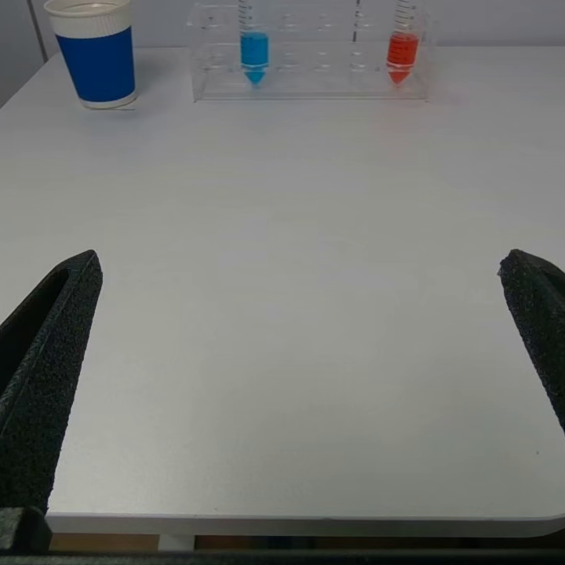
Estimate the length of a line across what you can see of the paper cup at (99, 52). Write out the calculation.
Actual size ~ 6.4 cm
Edges: (63, 55), (132, 51)
Size in pixels = sqrt((132 - 63)**2 + (55 - 51)**2) = 69 px
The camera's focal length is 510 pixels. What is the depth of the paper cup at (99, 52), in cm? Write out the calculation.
Distance from the camera = focal length * actual size / size in pixels = 510 * 6.4 / 69 = 47.3 cm
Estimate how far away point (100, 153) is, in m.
0.442
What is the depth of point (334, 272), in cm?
31.8
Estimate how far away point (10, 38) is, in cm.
68.5
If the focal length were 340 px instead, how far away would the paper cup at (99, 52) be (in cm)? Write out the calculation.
Distance from the camera = focal length * actual size / size in pixels = 340 * 6.4 / 69 = 31.5 cm
